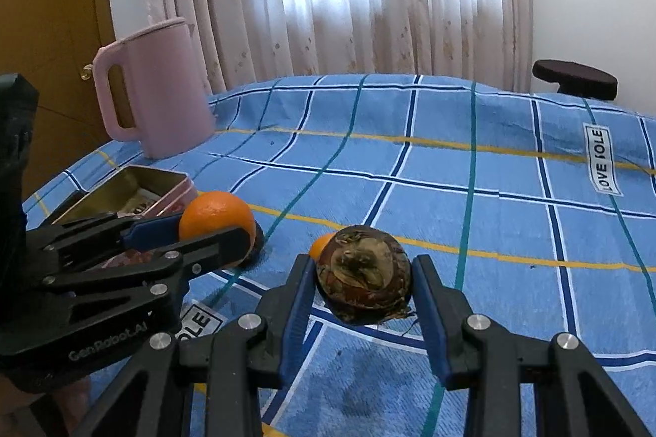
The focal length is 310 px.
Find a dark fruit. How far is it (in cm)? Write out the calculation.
Pixel: (364, 278)
Opposite edges: (316, 275), (411, 275)
Apparent span = 411 − 316 = 95 px
Actual span ≈ 3.6 cm
Depth = focal length × actual span ÷ apparent span = 310 × 3.6 ÷ 95 = 11.7 cm
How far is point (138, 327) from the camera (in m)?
0.073
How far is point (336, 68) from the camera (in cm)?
125.7
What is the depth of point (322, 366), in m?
0.145
